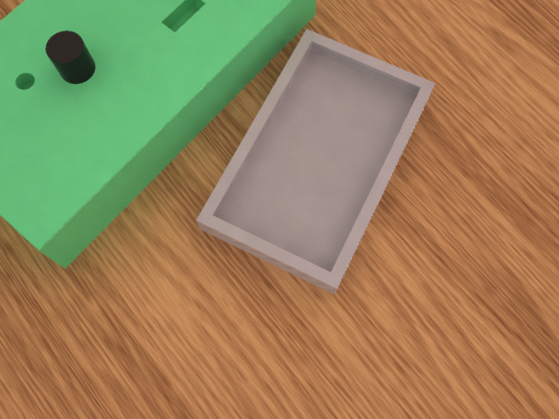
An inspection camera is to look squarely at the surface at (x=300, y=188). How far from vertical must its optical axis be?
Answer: 0°
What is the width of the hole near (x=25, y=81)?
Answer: 0.008 metres
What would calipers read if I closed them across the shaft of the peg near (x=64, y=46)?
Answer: 0.016 metres
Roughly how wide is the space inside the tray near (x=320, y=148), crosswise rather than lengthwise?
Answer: 0.056 metres
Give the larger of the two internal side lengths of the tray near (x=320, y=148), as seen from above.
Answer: 0.098 metres
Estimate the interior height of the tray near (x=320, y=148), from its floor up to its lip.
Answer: 0.008 metres
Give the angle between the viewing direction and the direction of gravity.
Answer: 19°
